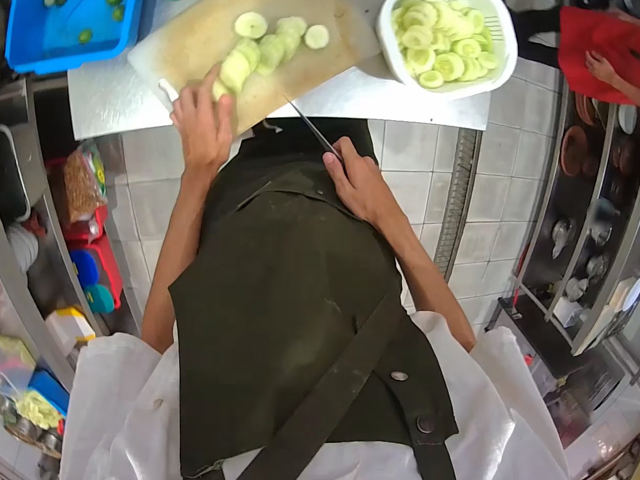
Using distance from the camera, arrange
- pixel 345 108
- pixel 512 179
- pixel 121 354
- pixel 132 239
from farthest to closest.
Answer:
pixel 512 179
pixel 132 239
pixel 345 108
pixel 121 354

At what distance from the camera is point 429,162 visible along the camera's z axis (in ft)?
5.113

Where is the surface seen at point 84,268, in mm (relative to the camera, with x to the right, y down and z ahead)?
(-1014, 126, 1104)

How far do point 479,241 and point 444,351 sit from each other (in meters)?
1.871

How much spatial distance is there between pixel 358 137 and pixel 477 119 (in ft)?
1.002

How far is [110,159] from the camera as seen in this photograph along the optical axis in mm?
1186

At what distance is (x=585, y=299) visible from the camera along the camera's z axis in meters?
1.585

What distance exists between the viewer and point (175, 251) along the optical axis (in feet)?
1.337

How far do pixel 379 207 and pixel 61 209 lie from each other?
1.167 m

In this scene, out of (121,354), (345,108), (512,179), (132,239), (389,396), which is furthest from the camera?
(512,179)

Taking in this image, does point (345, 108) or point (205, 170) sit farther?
point (345, 108)

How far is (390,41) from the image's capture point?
382 millimetres

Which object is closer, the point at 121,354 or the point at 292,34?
the point at 121,354

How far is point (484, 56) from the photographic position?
441 millimetres

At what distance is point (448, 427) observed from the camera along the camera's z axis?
0.196m

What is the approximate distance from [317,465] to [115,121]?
1.802 ft

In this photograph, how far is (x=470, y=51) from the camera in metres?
0.444

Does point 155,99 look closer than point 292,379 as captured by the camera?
No

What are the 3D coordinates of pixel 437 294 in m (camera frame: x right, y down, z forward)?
(0.174, 0.080, 0.444)

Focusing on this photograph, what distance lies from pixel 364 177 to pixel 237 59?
0.253 metres

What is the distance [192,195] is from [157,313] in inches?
6.93

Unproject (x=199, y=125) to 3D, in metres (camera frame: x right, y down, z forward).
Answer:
(-0.167, -0.162, 0.405)

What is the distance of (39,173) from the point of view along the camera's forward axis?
668mm
